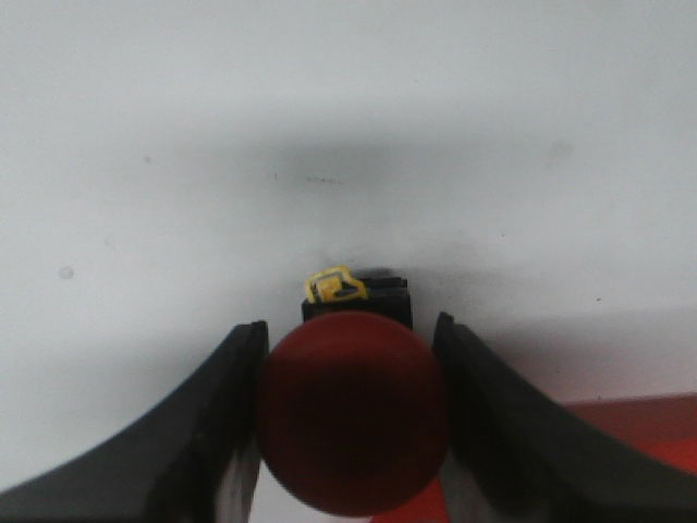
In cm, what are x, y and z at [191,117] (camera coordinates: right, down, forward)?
(-5.2, -3.9, 17.5)

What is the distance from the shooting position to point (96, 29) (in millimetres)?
172

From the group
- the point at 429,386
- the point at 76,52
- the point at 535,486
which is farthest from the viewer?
the point at 76,52

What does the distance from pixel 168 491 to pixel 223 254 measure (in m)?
0.119

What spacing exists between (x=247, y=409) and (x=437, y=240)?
0.328 feet

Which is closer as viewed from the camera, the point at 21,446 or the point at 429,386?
the point at 429,386

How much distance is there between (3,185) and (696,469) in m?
0.247

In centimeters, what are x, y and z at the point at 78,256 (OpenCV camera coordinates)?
(-8.7, 0.6, 17.3)

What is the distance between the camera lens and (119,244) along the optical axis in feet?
0.570

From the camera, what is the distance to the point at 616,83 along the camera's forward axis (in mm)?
190

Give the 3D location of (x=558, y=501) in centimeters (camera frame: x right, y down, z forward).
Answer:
(2.4, 3.1, 6.3)

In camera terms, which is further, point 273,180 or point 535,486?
point 273,180

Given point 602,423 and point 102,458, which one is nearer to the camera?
point 102,458

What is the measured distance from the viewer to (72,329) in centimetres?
17.3

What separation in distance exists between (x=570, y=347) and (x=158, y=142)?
155 millimetres

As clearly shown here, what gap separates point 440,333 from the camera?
0.389ft

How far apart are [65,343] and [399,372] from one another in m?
0.123

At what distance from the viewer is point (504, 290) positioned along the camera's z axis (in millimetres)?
186

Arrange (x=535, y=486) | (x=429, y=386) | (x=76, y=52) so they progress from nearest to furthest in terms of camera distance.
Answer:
(x=535, y=486) → (x=429, y=386) → (x=76, y=52)

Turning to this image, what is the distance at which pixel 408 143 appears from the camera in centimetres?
18.3

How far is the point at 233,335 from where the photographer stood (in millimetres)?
114

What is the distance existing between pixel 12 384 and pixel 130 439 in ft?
0.412

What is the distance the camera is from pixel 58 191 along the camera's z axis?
172mm
